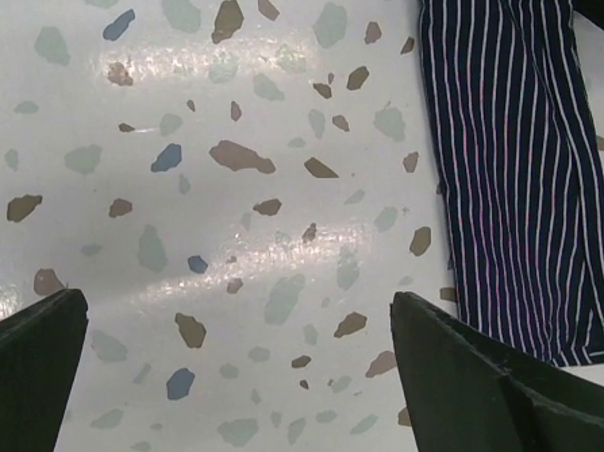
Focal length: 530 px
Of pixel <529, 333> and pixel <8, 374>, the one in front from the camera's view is pixel <8, 374>.
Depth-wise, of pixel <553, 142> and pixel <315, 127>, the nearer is pixel <315, 127>.
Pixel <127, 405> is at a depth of 23.3 centimeters.
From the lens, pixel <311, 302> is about 26.2 centimeters away.
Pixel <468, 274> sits 28.8 centimeters from the camera.
